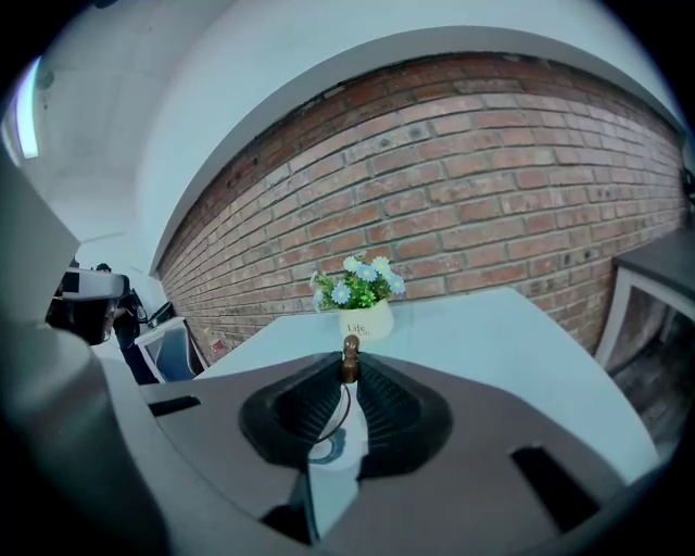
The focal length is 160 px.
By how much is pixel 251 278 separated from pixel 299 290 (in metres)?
0.27

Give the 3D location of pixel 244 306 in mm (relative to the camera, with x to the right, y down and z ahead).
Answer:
(-524, 159, 744)

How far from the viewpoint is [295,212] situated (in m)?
0.50

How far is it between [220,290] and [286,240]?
0.61 m

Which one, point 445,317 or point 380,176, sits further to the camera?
point 380,176

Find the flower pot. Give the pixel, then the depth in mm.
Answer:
[364, 318], 324 mm

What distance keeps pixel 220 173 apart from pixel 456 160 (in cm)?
92.1

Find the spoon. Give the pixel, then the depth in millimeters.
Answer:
[350,353], 106 millimeters

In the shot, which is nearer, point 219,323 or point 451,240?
point 451,240

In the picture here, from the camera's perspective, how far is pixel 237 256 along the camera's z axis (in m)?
0.67

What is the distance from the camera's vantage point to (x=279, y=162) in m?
0.47

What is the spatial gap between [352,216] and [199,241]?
97.5 centimetres

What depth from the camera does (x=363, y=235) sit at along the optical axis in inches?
17.58

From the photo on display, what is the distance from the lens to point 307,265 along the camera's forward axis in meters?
0.54

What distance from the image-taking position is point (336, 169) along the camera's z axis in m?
0.42

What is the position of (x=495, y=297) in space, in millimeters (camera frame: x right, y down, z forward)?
(372, 55, 329)

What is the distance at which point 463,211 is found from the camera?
0.34 m

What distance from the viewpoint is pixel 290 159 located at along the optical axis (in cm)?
45.5

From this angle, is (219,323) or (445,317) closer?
(445,317)
